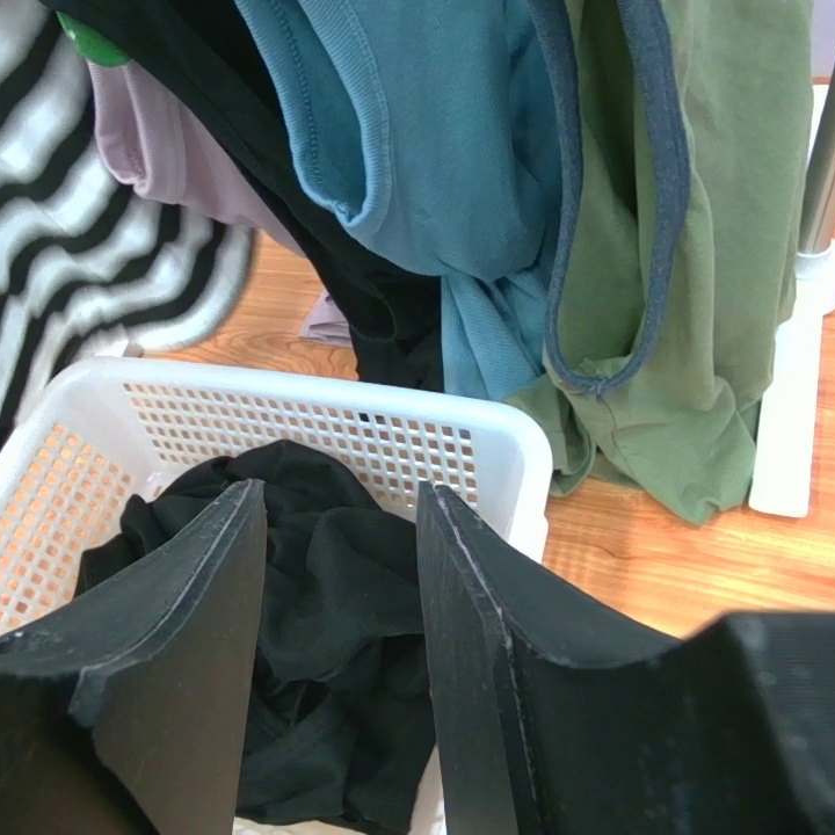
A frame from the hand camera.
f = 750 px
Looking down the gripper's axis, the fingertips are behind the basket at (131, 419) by 25.8 cm.
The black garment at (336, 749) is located 26.8 cm from the end effector's fingertips.
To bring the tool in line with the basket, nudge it left.
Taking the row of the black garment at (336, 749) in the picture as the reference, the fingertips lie above it.
